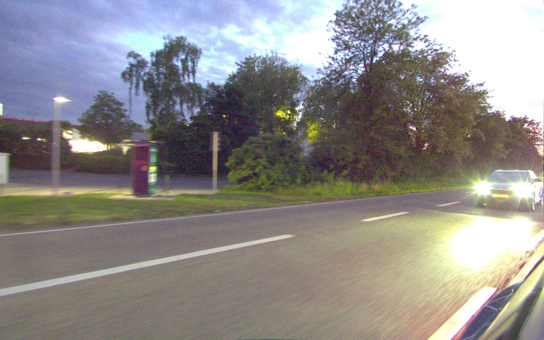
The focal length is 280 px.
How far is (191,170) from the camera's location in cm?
2880

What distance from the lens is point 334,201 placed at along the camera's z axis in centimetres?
1338

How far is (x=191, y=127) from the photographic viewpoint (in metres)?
29.6

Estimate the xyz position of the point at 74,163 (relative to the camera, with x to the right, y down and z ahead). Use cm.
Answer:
(-2007, -35, 2915)

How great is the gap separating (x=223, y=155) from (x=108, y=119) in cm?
2340

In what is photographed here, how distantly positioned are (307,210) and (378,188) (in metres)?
12.3

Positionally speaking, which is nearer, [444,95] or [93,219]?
[93,219]

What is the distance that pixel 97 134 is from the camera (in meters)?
39.1

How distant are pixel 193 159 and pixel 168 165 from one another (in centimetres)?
251

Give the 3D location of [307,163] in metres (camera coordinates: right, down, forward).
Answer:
(2.74, -0.19, 19.63)

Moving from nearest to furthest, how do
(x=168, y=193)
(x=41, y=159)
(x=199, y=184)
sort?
(x=168, y=193)
(x=199, y=184)
(x=41, y=159)

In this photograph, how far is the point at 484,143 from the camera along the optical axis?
4320cm

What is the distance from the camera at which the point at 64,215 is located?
7598 millimetres

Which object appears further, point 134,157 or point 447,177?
point 447,177

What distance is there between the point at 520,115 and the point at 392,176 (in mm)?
78363

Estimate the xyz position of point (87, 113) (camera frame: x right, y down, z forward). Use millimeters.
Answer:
(-25584, -7297, 39740)

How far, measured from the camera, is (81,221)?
7.18 metres

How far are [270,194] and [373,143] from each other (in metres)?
13.2

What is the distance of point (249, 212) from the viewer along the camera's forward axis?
31.2 ft

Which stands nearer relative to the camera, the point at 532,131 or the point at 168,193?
the point at 168,193

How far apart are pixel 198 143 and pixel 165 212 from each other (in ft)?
68.4

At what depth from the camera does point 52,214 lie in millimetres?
7586

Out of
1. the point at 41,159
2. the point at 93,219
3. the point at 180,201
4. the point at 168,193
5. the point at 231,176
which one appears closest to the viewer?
the point at 93,219
